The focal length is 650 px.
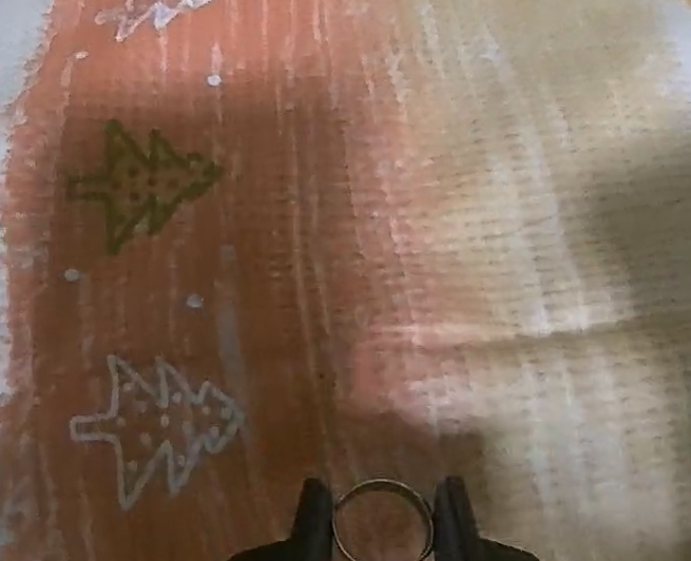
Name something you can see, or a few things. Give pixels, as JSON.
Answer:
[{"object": "plain ring", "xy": [384, 529]}]

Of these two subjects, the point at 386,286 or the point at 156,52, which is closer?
the point at 386,286

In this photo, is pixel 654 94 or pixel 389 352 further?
pixel 654 94

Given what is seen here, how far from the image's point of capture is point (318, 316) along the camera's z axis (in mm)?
156

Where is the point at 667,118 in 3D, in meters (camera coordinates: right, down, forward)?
(0.100, -0.053, 0.182)

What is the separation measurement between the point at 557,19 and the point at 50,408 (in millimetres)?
192

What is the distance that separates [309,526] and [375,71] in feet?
0.441

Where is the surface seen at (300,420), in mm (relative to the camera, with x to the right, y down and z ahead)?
(-11, 32, 146)

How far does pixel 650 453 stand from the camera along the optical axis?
0.470 ft

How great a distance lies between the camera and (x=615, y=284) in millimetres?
161

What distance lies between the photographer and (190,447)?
14.2cm

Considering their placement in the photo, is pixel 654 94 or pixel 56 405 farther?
pixel 654 94

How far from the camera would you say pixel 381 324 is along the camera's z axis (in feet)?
0.509

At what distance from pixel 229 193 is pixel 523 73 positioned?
0.314 ft

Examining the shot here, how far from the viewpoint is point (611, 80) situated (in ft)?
0.614

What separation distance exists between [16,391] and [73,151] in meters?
0.069

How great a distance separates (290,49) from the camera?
18.8 cm

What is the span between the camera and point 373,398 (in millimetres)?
149
